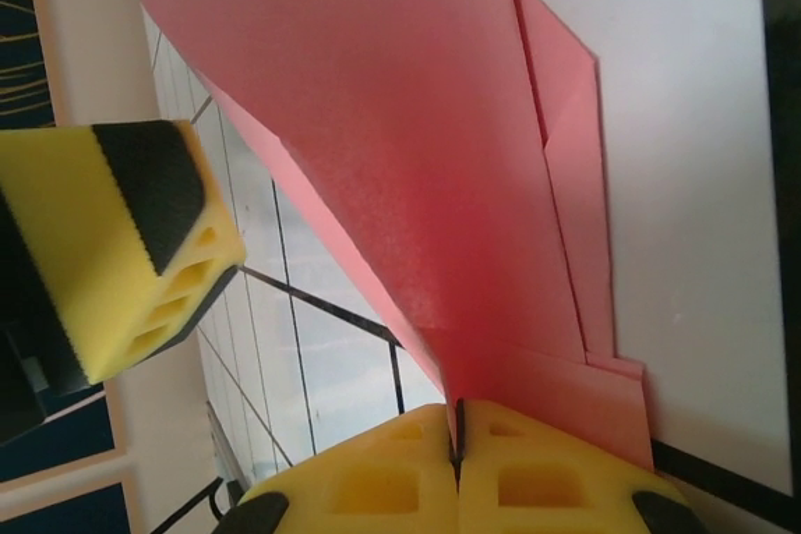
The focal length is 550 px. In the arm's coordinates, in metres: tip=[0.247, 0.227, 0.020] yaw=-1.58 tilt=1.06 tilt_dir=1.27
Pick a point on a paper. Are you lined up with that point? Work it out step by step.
Paper: at (349, 25)
Where the gripper would land if lowered straight down: (510, 415)
Error right in the picture ~ -0.022 m
Error up in the picture ~ 0.068 m
Picture right, in the arm's axes = (cos(yaw), sin(yaw)) = (cos(-1.58), sin(-1.58)) = (-0.009, -1.000)
Picture up, in the arm's axes = (-sin(yaw), cos(yaw)) = (1.000, -0.009)
Move = error right * picture right + error up * picture up = -0.022 * (-0.009, -1.000) + 0.068 * (1.000, -0.009) = (0.068, 0.021) m
Goal = tip + move = (0.247, 0.227) + (0.068, 0.021) = (0.315, 0.248) m
Distance to move = sqrt(0.068**2 + 0.021**2) = 0.071 m
Lined up (within 0.02 m)? 0.071 >= 0.02, so no
